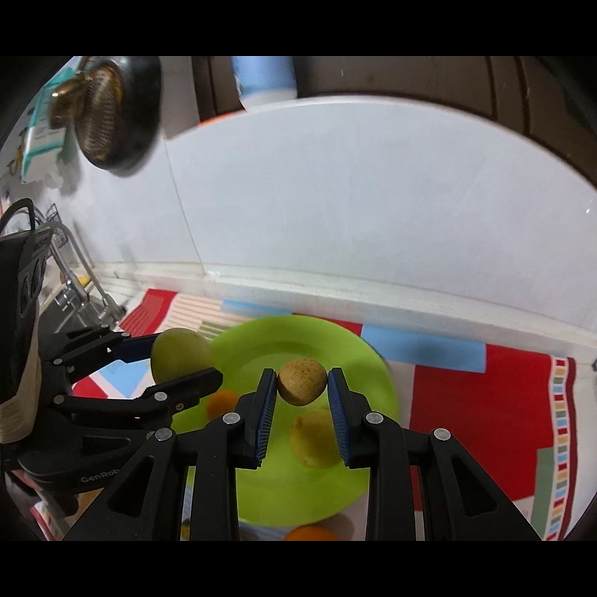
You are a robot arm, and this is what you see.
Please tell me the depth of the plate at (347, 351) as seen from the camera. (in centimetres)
about 22.9 cm
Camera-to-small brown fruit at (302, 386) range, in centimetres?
about 11.1 cm
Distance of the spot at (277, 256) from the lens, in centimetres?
about 26.0 cm
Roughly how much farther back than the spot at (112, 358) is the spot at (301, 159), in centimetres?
about 5.0 cm
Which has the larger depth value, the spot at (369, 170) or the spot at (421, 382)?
the spot at (421, 382)
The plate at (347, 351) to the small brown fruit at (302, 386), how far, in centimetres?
about 12.7 cm
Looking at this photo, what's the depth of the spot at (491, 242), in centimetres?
about 15.6 cm
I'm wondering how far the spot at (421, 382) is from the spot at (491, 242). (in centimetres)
about 15.8 cm
